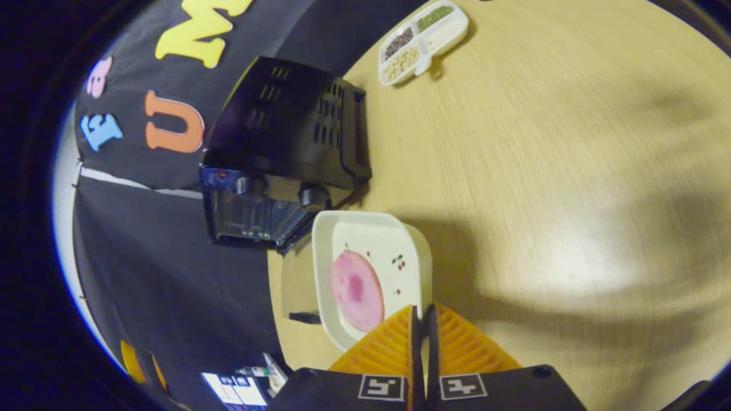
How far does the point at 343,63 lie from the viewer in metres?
0.534

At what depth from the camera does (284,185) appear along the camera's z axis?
0.268 meters

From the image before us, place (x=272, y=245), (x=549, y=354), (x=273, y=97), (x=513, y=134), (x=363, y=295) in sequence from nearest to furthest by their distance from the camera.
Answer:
1. (x=549, y=354)
2. (x=513, y=134)
3. (x=363, y=295)
4. (x=273, y=97)
5. (x=272, y=245)

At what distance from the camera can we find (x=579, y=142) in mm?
113

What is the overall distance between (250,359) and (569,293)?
4.470 ft

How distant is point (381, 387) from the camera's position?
0.061 meters

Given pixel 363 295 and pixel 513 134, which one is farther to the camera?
pixel 363 295

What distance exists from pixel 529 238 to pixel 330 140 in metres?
0.248

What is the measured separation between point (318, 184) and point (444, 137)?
14.5cm

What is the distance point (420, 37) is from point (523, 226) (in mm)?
303

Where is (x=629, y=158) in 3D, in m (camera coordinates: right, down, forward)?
(0.154, -0.035, 0.082)

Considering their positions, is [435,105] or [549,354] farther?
[435,105]

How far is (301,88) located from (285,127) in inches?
3.54

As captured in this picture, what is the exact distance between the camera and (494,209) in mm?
165

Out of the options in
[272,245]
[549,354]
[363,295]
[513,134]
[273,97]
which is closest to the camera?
[549,354]

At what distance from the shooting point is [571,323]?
0.098 m

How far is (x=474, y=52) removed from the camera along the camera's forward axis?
0.660 ft

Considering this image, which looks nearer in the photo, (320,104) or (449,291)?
(449,291)

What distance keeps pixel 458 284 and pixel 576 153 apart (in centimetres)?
14.5

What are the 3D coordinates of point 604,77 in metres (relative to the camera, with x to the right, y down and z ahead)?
(0.163, -0.112, 0.091)

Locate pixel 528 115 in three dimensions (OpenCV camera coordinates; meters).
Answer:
(0.120, -0.080, 0.148)

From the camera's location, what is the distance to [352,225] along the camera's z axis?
0.766 ft

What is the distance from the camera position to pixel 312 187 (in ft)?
0.906
